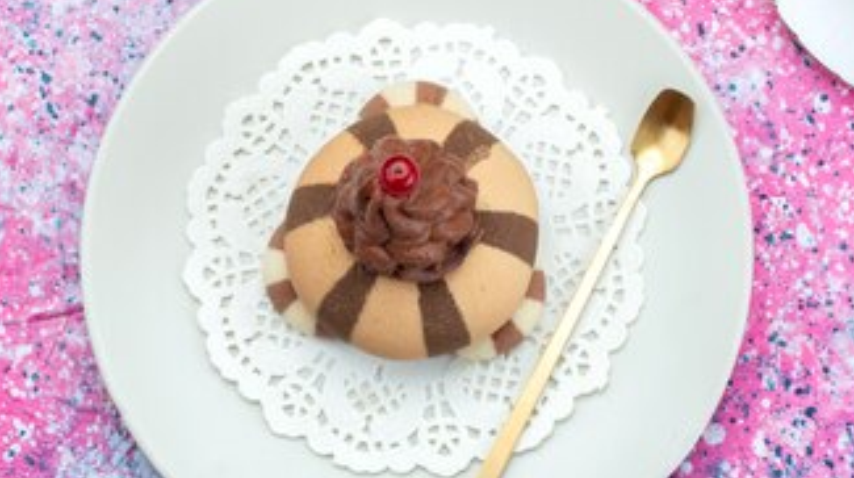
### In this picture, how far from the camera is the white lace doily near [342, 374]?
82.9 cm.

### depth from camera for the gold spoon near [650, 164]
82.3 cm.

### I need the actual distance from the white lace doily near [342, 374] to the small cake near [411, 235], not the on-screen one.
8.1 cm.

### What's the distance from my viewpoint to the small cake near [411, 235]?
76.9 cm.

### camera to point [674, 426] distance pls
81.3 cm.

### What is the depth value of point [558, 445]?
82.8 cm.

### If I'm looking through this camera, how far away is point [461, 116]?
81.8 cm.

### What distance separates point [558, 445] from the gold spoon near [650, 164]?
10.5 cm.

